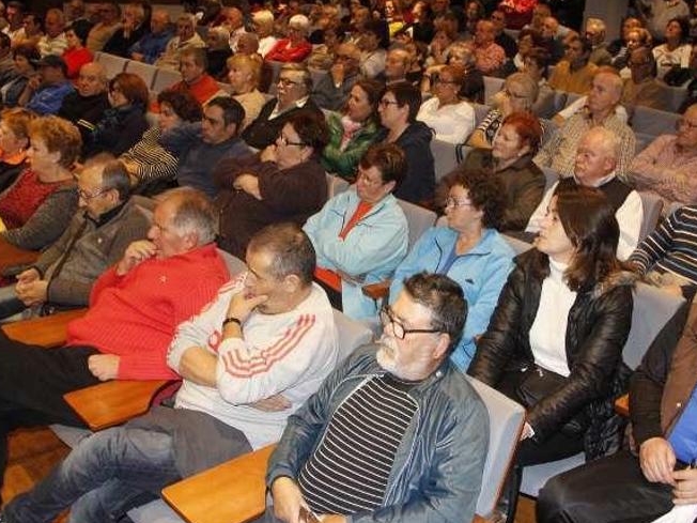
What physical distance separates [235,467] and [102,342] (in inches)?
33.7

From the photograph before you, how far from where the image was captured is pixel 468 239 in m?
2.94

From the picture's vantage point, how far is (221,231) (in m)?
3.75

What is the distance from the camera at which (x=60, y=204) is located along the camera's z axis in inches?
136

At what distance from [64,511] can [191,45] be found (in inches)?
226

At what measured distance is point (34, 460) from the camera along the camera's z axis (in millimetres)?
3023

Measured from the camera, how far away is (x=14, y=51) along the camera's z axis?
6.60 m

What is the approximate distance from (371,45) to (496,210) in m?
4.72

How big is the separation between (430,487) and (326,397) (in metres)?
0.37

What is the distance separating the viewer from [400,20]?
9.18 meters

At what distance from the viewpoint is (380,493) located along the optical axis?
6.39 feet

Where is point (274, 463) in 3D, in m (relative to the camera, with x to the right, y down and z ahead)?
(-0.18, 0.49, 2.00)

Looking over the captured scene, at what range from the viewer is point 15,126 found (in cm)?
391

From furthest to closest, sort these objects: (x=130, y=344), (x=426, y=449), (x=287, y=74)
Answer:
1. (x=287, y=74)
2. (x=130, y=344)
3. (x=426, y=449)

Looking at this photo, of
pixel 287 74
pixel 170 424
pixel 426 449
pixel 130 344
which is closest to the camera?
pixel 426 449

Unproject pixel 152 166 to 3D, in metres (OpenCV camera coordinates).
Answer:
(-1.04, -0.51, 4.40)

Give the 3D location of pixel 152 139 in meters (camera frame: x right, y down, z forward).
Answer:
(-1.10, -0.68, 4.63)

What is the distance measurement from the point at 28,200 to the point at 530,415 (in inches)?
96.9

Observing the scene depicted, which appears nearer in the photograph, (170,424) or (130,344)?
(170,424)

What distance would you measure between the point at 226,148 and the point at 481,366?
2.17 meters

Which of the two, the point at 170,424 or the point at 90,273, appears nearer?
the point at 170,424

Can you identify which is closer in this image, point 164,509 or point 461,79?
point 164,509

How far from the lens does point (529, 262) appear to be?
2.61 meters
